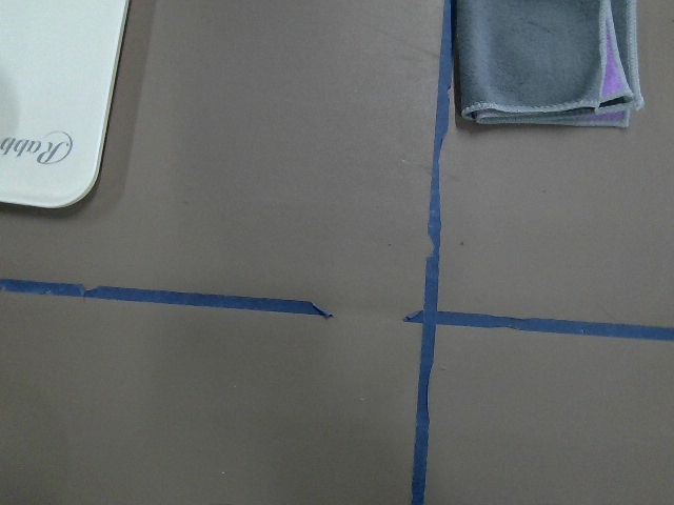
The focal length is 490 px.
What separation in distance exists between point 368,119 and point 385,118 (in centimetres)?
1.4

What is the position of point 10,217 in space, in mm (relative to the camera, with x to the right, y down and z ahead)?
(-262, -27, 387)

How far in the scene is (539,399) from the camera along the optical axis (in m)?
0.36

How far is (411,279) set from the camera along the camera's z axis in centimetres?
37.0

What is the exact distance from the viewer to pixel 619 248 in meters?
0.37

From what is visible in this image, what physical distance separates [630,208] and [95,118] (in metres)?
0.42

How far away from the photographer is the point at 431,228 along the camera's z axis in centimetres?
37.3

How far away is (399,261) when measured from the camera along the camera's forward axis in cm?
37.2

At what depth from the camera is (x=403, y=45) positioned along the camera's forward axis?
38.7cm

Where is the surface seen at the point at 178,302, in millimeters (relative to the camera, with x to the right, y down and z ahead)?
(-123, 40, 376)

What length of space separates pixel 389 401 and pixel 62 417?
0.25 metres

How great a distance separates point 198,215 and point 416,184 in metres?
0.17

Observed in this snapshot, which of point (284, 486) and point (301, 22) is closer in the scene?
point (284, 486)

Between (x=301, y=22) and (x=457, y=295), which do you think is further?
(x=301, y=22)

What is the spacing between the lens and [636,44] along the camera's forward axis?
369 mm

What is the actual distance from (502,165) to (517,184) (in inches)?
0.72

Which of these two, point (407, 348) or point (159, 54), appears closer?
point (407, 348)

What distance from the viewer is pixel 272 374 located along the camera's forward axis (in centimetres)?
36.8

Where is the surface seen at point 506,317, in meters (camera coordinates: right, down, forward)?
(0.126, 0.050, 0.365)

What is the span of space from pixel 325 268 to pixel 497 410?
16.5cm

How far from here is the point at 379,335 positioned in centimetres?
36.8
